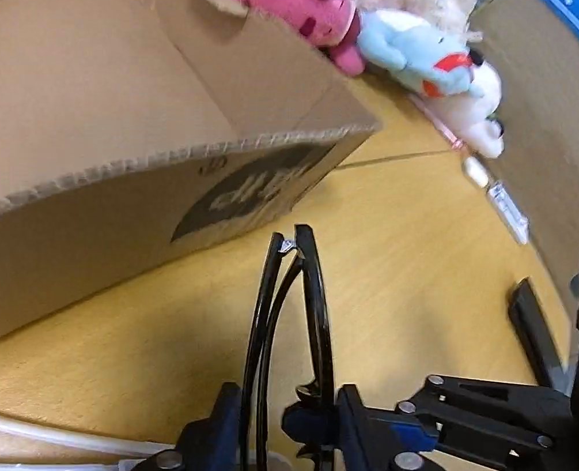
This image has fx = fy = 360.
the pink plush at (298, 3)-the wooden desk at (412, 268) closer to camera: The wooden desk
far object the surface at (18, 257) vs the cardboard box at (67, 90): The cardboard box at (67, 90)
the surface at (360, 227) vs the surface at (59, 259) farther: The surface at (360, 227)
